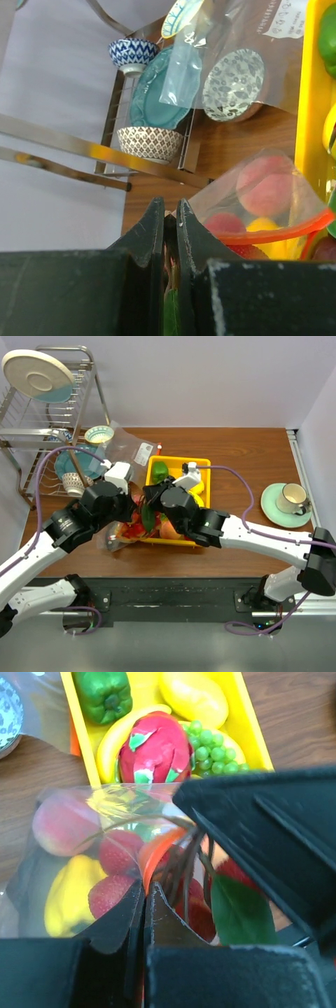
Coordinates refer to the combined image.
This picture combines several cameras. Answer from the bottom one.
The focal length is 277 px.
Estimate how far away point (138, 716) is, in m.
0.368
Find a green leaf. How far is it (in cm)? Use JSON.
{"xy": [240, 912], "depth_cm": 14.3}
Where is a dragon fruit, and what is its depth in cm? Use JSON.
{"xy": [153, 747], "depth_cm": 31.4}
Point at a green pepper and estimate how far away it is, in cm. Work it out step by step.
Pixel: (103, 691)
Endpoints: (79, 698), (130, 687)
Apparent size = sqrt((130 - 79)^2 + (698 - 687)^2) = 52 px
Real size ≈ 6.6 cm
Depth = focal length * real size / apparent size = 277 * 6.6 / 52 = 35.2 cm
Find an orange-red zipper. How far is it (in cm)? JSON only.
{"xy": [157, 854], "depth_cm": 14.9}
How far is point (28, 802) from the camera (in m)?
0.365
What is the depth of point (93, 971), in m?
0.044
